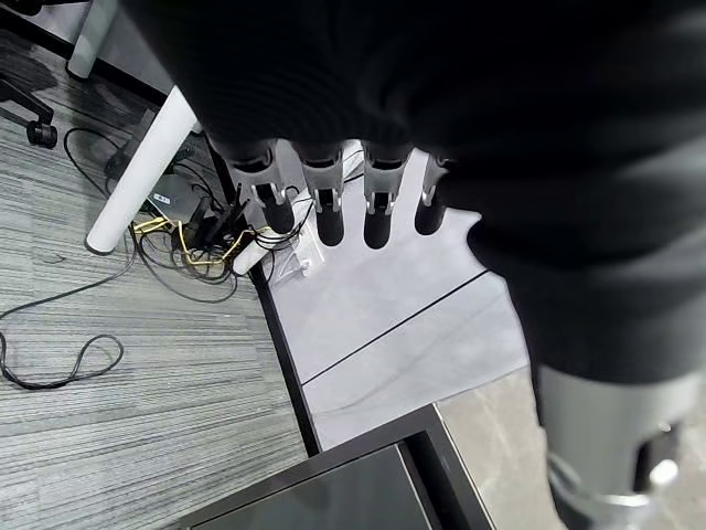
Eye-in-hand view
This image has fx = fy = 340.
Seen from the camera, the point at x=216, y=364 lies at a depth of 830 mm.
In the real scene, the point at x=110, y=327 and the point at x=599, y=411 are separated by 830 mm, point to point.
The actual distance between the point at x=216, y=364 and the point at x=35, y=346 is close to 335 mm.
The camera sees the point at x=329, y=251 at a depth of 912 mm.
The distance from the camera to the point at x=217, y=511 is 394 mm.
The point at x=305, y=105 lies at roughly 78 mm from the camera.
